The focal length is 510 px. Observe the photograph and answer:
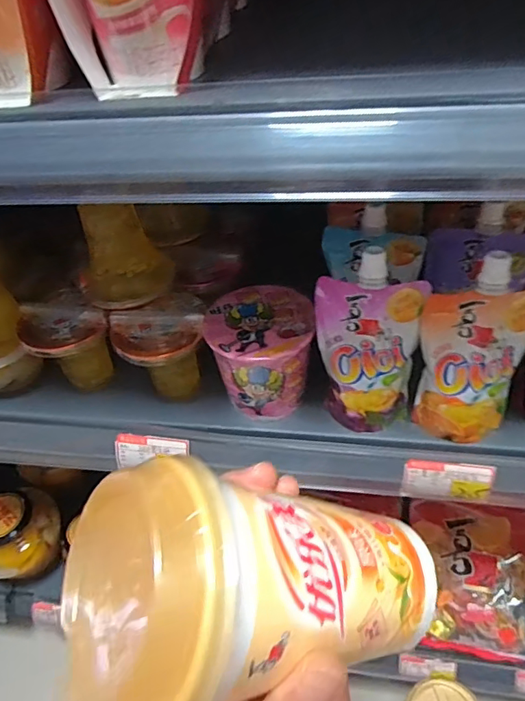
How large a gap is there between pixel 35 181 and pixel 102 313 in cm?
19.1

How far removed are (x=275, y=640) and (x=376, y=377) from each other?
0.282m

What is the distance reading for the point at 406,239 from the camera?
0.421 m

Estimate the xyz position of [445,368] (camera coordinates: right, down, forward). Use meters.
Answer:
(0.143, 0.014, 0.400)

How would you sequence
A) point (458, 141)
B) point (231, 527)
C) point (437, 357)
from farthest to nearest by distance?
1. point (437, 357)
2. point (458, 141)
3. point (231, 527)

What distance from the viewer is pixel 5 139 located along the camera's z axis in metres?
0.292

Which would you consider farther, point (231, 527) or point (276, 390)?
point (276, 390)

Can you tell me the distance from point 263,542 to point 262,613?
20mm

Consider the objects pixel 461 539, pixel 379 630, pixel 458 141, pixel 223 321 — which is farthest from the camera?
pixel 461 539

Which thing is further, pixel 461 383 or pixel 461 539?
pixel 461 539

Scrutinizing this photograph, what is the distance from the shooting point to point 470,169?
258 millimetres

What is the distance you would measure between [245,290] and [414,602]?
0.315 metres

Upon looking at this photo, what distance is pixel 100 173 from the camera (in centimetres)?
28.4

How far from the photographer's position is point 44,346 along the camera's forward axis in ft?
1.544

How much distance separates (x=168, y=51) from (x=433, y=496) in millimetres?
392

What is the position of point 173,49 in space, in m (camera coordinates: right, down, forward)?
(-0.048, -0.163, 0.277)

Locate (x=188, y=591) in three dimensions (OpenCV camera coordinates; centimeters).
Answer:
(-2.0, 6.5, 13.8)

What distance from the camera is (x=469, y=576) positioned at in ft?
2.198

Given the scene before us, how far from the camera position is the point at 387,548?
0.206m

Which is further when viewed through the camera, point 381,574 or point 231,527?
point 381,574

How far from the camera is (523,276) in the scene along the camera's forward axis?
0.426m

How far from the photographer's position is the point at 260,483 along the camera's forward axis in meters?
0.210

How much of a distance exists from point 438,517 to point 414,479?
0.303 meters
